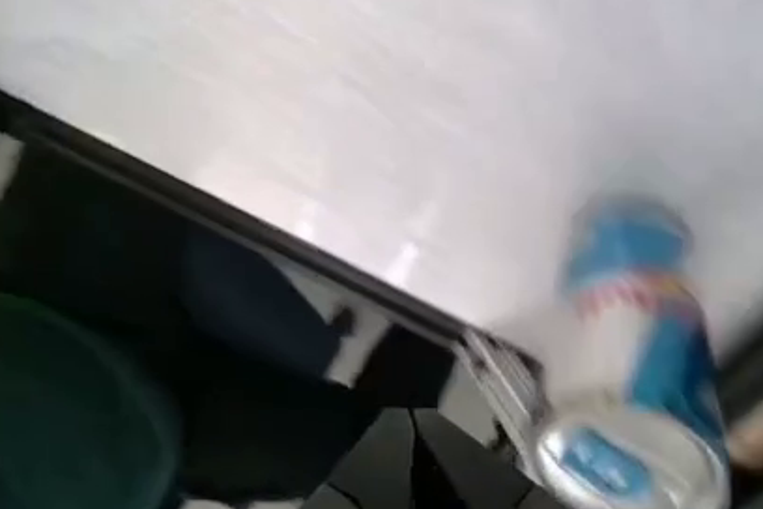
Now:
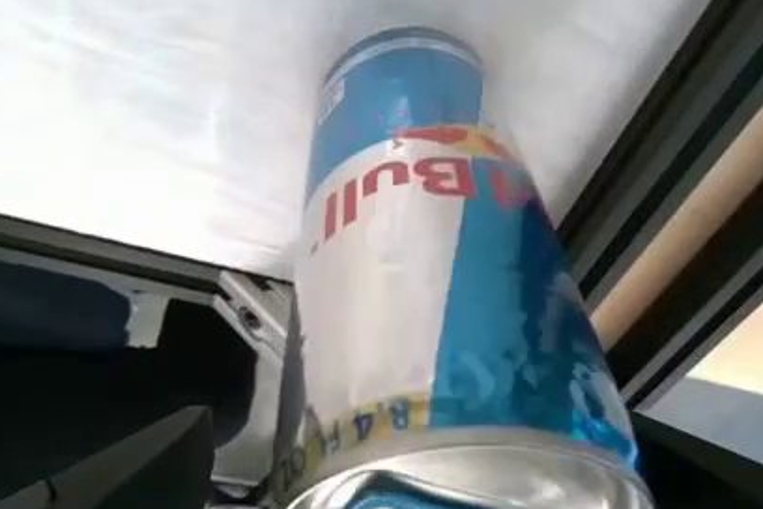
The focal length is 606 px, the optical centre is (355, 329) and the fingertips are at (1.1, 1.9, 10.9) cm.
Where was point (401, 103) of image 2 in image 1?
[626, 254]
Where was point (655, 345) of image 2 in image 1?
out of view
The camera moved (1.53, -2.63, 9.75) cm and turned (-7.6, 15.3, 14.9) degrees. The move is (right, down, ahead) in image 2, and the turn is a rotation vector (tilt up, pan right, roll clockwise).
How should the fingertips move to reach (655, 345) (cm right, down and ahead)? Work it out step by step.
Match in image 1: out of view, so can't triangulate
Depth by eye ≈ 23.0 cm
Right of the camera = (x - centre x) * depth / focal length = (655 - 355) * 23.0 / 606 = 11.4 cm
Down from the camera = (y - centre y) * depth / focal length = (345 - 329) * 23.0 / 606 = 0.6 cm
From the fingertips = (right, down, depth) - fingertips = (11.4, 0.6, 23.0) - (1.1, 1.9, 10.9) = (10.3, -1.3, 12.1) cm
Would the fingertips close on that exact spot? no
